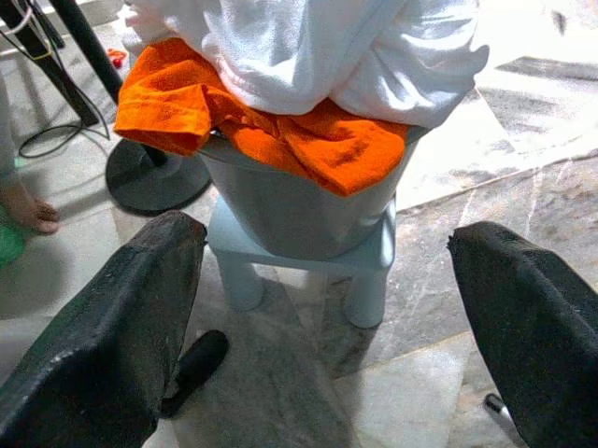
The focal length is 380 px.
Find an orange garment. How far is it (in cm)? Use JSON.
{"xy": [173, 97], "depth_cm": 28.1}
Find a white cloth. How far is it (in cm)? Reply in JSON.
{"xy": [397, 61], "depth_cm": 27.9}
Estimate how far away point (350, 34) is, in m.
0.263
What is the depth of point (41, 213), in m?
1.012
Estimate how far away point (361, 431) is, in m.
0.768
